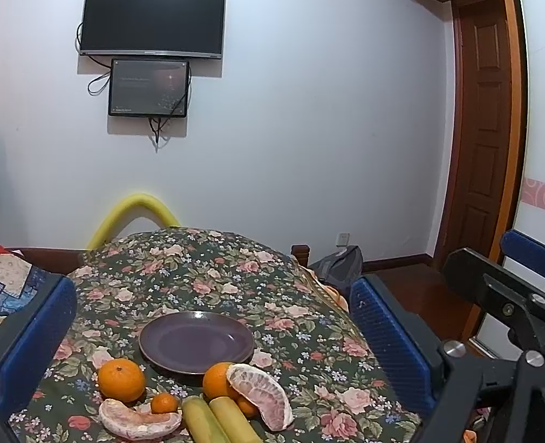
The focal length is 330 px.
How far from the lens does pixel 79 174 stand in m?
1.502

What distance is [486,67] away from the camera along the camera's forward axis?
68.48 inches

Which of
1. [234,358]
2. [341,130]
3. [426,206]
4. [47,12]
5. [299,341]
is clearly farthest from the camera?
[426,206]

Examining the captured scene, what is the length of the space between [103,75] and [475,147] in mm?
2375

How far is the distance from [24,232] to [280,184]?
4.940 feet

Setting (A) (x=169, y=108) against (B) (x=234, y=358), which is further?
(A) (x=169, y=108)

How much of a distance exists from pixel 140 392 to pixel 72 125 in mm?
1515

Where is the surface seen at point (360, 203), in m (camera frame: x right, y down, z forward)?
(0.581, -0.110, 2.126)

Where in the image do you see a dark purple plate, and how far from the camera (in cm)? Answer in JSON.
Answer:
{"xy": [197, 342], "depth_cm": 54.3}

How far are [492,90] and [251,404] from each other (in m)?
2.297

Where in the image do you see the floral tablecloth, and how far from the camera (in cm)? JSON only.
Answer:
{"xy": [268, 283], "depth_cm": 81.8}

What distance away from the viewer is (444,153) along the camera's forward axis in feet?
7.382

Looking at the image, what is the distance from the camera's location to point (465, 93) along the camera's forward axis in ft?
6.491

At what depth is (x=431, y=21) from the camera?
194.3 cm

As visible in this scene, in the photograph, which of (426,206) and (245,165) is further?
(426,206)

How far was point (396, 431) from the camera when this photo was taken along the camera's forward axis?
38.0 centimetres

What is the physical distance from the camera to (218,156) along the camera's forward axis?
5.665 ft

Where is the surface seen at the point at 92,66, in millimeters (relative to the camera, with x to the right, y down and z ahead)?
(-897, -781, 1362)

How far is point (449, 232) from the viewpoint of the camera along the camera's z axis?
226.3cm

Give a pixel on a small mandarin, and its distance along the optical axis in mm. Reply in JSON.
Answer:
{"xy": [164, 403], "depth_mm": 367}
